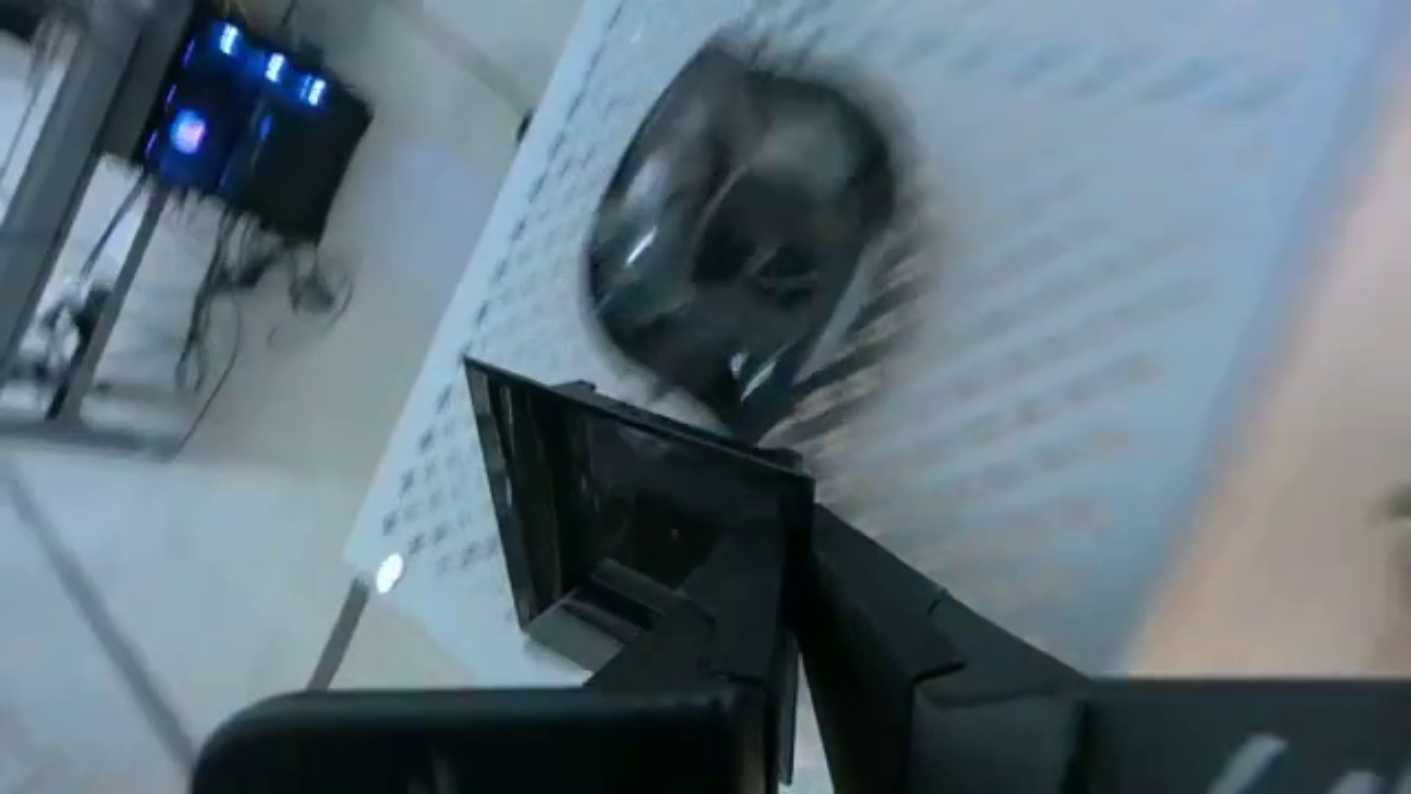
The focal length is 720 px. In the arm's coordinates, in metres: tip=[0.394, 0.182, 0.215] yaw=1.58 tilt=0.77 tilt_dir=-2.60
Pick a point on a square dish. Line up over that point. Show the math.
Square dish: at (642, 519)
Where the gripper would land: (878, 558)
Gap right in the picture ~ -0.023 m
Gap up in the picture ~ 0.002 m
Picture right, in the arm's axes = (cos(yaw), sin(yaw)) = (cos(1.58), sin(1.58)) = (-0.009, 1.000)
Picture up, in the arm's axes = (-sin(yaw), cos(yaw)) = (-1.000, -0.009)
Move = gap right * picture right + gap up * picture up = -0.023 * (-0.009, 1.000) + 0.002 * (-1.000, -0.009) = (-0.002, -0.023) m
New position = tip + move = (0.394, 0.182) + (-0.002, -0.023) = (0.392, 0.159) m
Length of the move = sqrt((-0.002)**2 + (-0.023)**2) = 0.023 m
Lined up before moving (within 0.02 m)? 0.023 >= 0.02, so no
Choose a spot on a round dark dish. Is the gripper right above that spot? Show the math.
Round dark dish: at (739, 210)
Where the gripper would land: (878, 558)
Gap right in the picture ~ -0.023 m
Gap up in the picture ~ 0.083 m
Picture right, in the arm's axes = (cos(yaw), sin(yaw)) = (cos(1.58), sin(1.58)) = (-0.009, 1.000)
Picture up, in the arm's axes = (-sin(yaw), cos(yaw)) = (-1.000, -0.009)
Move = gap right * picture right + gap up * picture up = -0.023 * (-0.009, 1.000) + 0.083 * (-1.000, -0.009) = (-0.083, -0.024) m
New position = tip + move = (0.394, 0.182) + (-0.083, -0.024) = (0.311, 0.158) m
Length of the move = sqrt((-0.083)**2 + (-0.024)**2) = 0.086 m
Lined up (within 0.02 m)? 0.086 >= 0.02, so no
